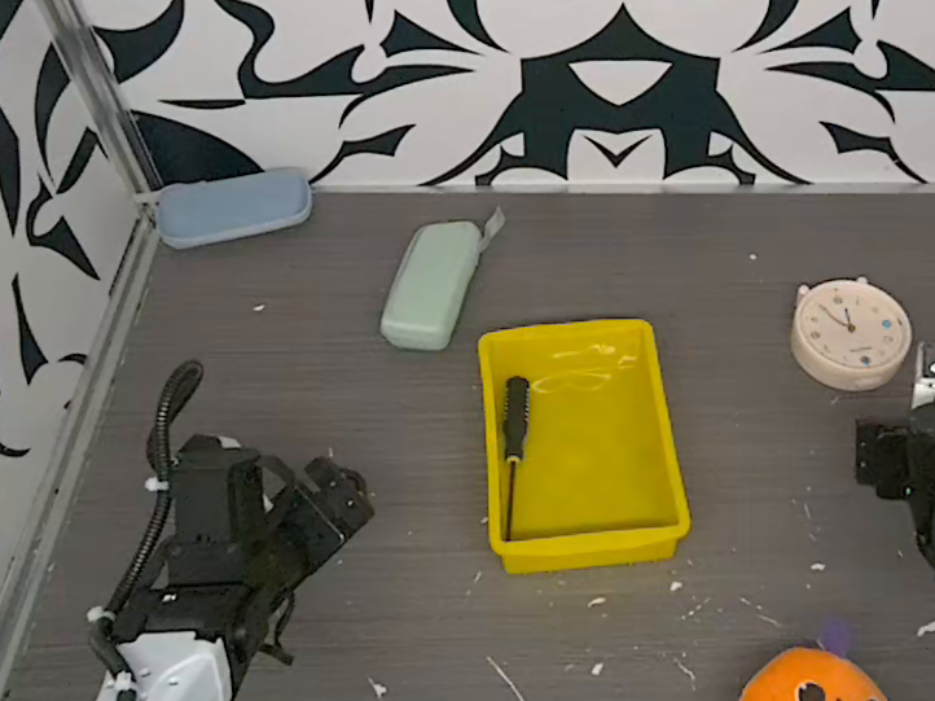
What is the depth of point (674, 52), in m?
1.134
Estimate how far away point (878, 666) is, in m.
0.861
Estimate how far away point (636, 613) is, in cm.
90.0
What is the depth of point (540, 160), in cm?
125.5
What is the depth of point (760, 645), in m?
0.881
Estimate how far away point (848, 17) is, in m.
1.100
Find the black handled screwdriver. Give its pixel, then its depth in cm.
(518, 386), 102.6 cm
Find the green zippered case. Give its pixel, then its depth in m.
(428, 297), 1.085 m
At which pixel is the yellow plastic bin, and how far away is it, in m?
(580, 445), 1.016 m
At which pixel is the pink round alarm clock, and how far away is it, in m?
(847, 332), 1.070 m
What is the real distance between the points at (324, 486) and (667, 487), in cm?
30.8
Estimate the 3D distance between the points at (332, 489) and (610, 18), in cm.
60.4
